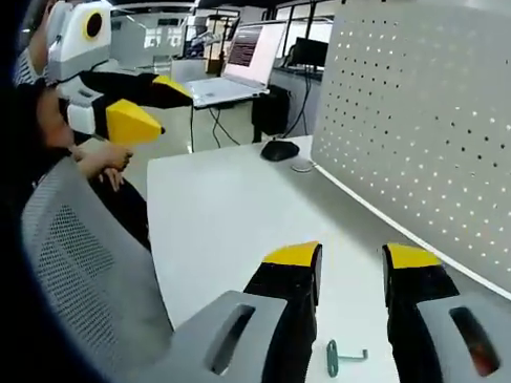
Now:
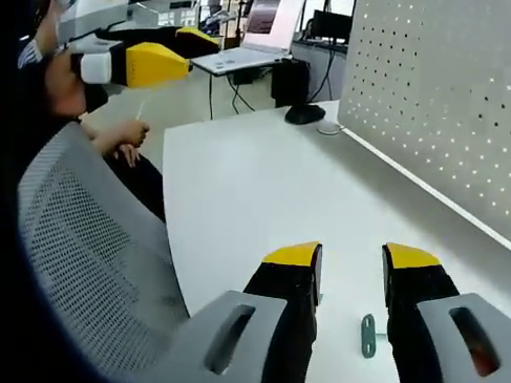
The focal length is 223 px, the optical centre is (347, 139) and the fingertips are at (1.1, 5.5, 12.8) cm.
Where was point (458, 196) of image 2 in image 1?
[422, 232]
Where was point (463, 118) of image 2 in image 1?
[426, 159]
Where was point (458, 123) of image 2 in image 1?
[421, 163]
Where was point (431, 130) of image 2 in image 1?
[397, 170]
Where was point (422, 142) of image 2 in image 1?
[387, 181]
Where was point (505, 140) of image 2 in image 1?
[466, 180]
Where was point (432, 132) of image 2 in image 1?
[397, 172]
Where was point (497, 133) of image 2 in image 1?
[459, 174]
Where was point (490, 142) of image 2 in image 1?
[451, 182]
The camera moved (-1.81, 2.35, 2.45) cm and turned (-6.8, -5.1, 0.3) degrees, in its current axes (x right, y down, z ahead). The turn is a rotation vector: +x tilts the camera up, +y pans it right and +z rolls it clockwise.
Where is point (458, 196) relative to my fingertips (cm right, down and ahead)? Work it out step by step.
In image 1: (422, 232)
Lens distortion: too large to triangulate
Depth by eye ≈ 30.5 cm
Right of the camera ≈ 16.9 cm
Down from the camera ≈ 8.8 cm
Offset = (right, down, depth) - fingertips = (16.9, 8.8, 30.5) - (1.1, 5.5, 12.8) = (15.8, 3.3, 17.7) cm
Between the fingers? no
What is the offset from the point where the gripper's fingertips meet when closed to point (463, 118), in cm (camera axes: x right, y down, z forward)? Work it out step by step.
In image 1: (426, 159)
Lens distortion: too large to triangulate
Depth by eye ≈ 28.0 cm
Right of the camera ≈ 16.1 cm
Down from the camera ≈ -3.0 cm
Offset = (right, down, depth) - fingertips = (16.1, -3.0, 28.0) - (1.1, 5.5, 12.8) = (15.0, -8.5, 15.2) cm
Between the fingers? no
